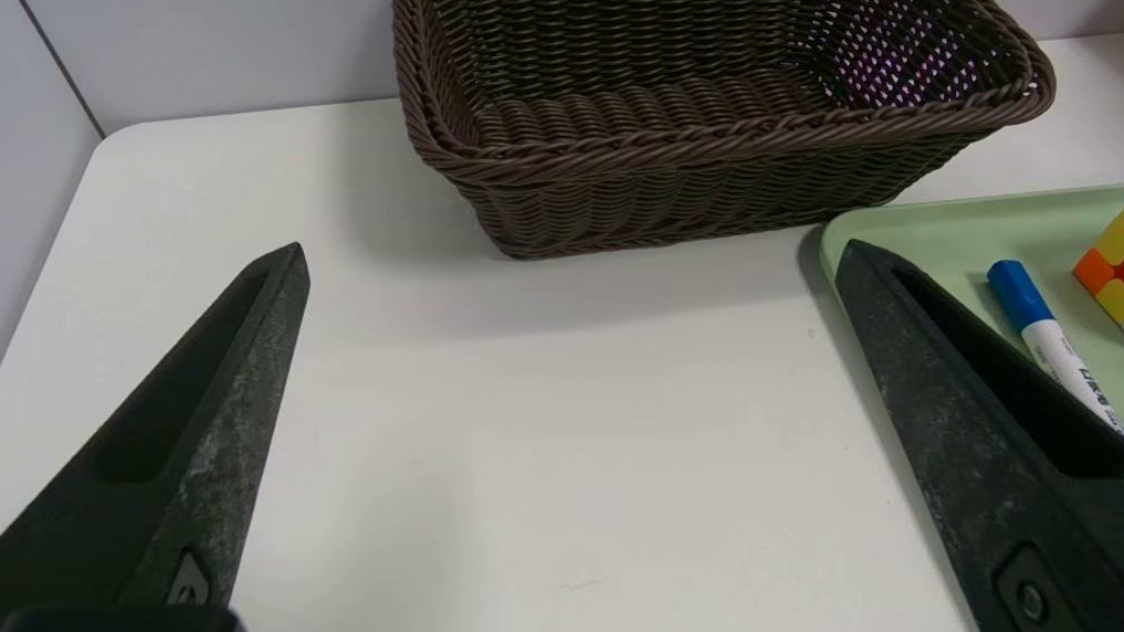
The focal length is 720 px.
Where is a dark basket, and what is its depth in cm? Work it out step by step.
Position in the image: (715, 164)
Opposite edges: (402, 107), (1033, 40)
Span in the image = √((1033 - 402)² + (107 - 40)²) = 635 px
Actual span ≈ 29.5 cm
Depth = focal length · actual span / span in the image = 720 · 29.5 / 635 = 33.4 cm
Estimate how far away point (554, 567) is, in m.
0.29
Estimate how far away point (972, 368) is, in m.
0.09
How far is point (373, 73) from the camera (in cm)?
47.7
